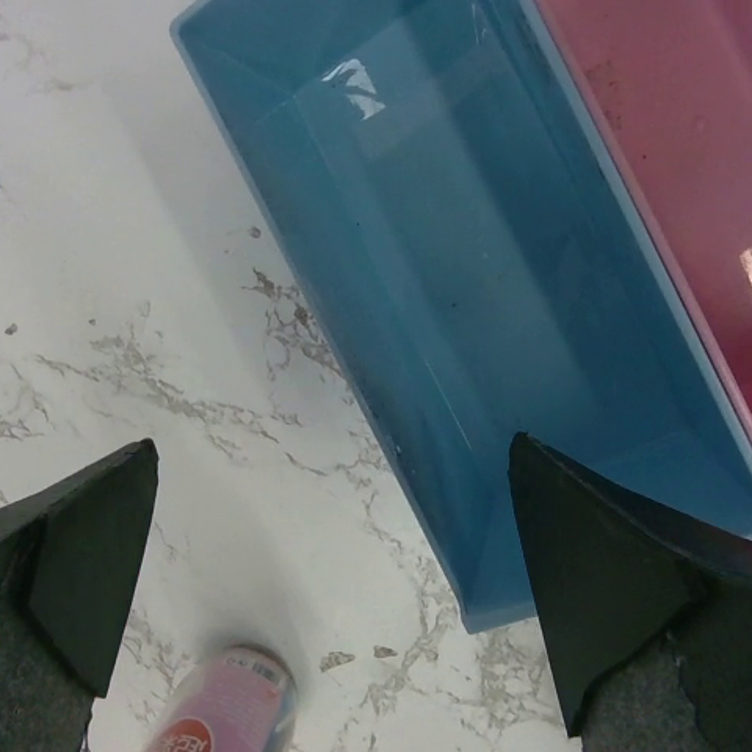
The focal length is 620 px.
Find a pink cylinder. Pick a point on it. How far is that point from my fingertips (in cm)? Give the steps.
Where the fingertips would meet: at (331, 455), depth ≈ 14.9 cm
Pink cylinder: at (227, 707), depth ≈ 21.8 cm
Ahead = object depth - fingertip depth = 21.8 - 14.9 = 6.9 cm
Right of the fingertips ≈ -3.8 cm
Down from the fingertips ≈ 9.9 cm
Distance = √(ahead² + right² + down²) = √(6.9² + (-3.8)² + 9.9²) = 12.7 cm
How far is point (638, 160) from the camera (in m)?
0.186
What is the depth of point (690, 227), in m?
0.185
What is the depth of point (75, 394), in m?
0.257
